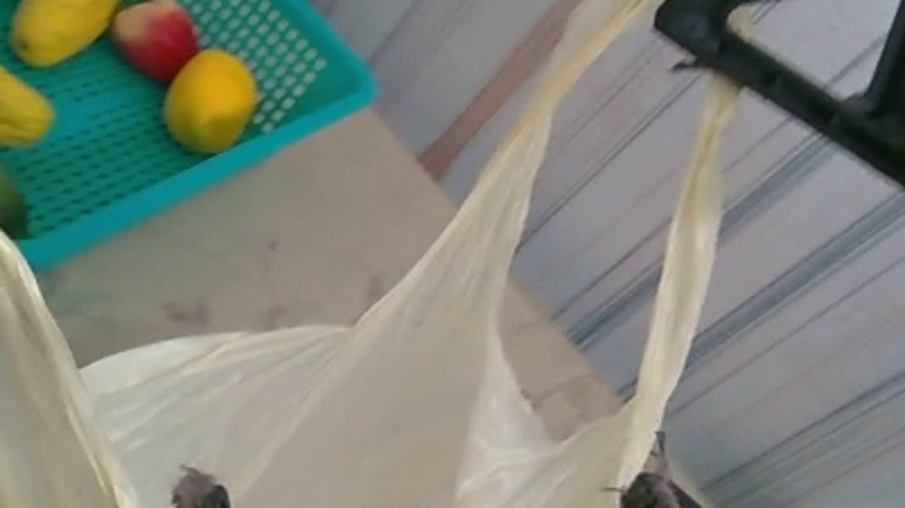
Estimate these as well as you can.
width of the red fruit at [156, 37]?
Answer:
To grasp the red fruit at [156, 37], the gripper must open about 5.7 cm.
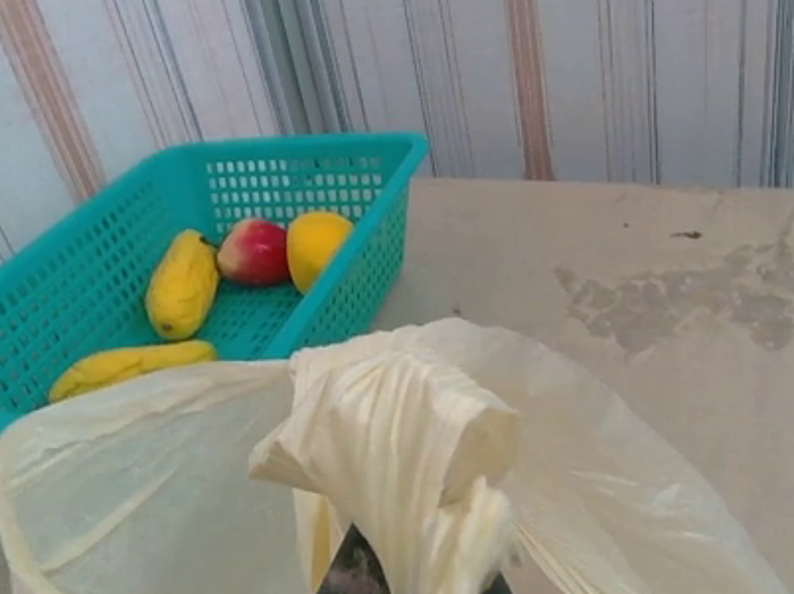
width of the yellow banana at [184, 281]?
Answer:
To grasp the yellow banana at [184, 281], the gripper must open about 5.2 cm.
